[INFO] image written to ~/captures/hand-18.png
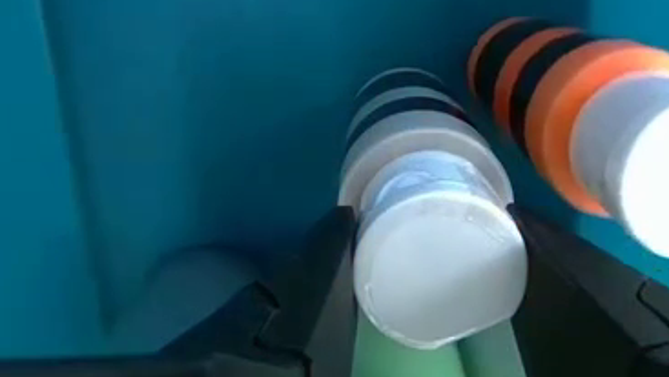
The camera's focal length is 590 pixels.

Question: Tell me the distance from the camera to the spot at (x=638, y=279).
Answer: About 7.5 cm

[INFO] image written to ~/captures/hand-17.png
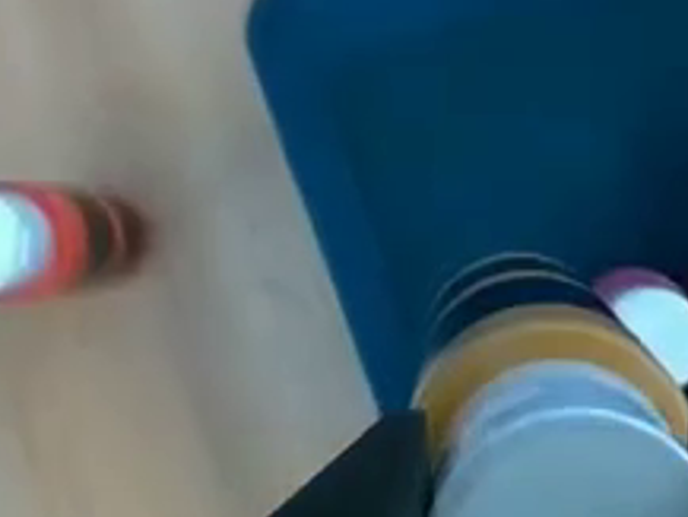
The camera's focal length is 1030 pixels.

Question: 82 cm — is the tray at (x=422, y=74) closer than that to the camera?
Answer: Yep

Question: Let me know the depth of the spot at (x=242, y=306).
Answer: About 36.3 cm

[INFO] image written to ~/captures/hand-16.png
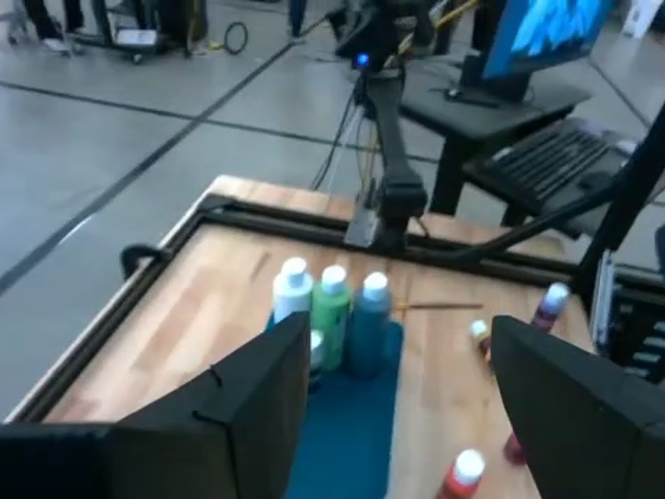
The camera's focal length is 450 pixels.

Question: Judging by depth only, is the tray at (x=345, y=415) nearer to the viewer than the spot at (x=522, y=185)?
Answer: Yep

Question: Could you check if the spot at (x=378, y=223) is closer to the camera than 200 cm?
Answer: Yep

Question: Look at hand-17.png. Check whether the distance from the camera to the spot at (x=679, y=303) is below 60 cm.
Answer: Yep

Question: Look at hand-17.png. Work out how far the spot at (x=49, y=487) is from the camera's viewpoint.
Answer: About 37.2 cm

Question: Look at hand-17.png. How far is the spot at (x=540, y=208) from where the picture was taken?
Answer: About 34.9 cm

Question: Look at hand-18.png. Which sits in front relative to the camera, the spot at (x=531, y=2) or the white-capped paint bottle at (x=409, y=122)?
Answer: The white-capped paint bottle at (x=409, y=122)

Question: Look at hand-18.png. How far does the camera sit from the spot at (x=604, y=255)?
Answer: About 8.2 cm

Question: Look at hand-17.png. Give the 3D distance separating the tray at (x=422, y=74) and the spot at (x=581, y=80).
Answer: About 5.4 cm

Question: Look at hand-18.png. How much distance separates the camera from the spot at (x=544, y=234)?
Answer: About 9.0 cm

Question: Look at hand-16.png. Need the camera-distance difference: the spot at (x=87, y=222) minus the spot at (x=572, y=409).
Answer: About 230.4 cm

